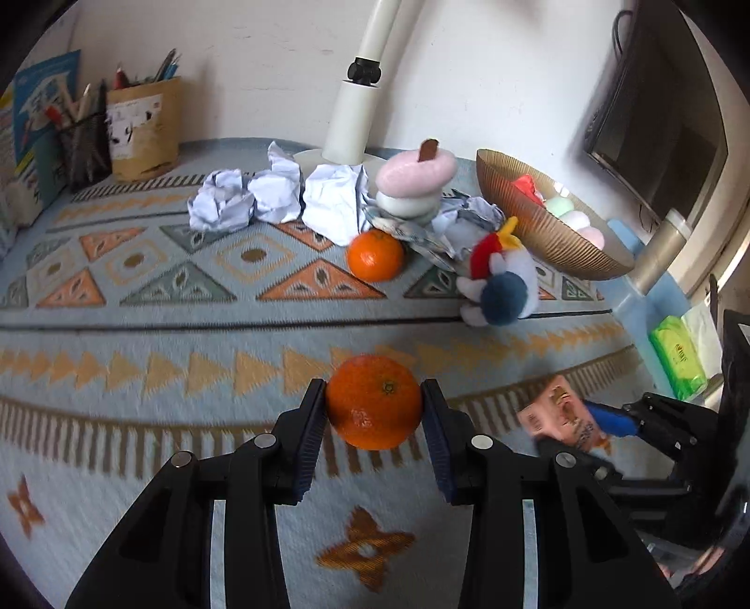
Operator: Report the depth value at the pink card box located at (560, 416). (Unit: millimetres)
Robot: Roughly 144mm.
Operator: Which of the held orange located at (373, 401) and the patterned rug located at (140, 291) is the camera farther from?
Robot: The patterned rug is further away.
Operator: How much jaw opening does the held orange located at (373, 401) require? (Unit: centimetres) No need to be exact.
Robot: Looks like 4cm.
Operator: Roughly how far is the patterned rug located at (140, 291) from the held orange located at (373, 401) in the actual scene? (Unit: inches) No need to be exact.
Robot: The distance is about 7in.
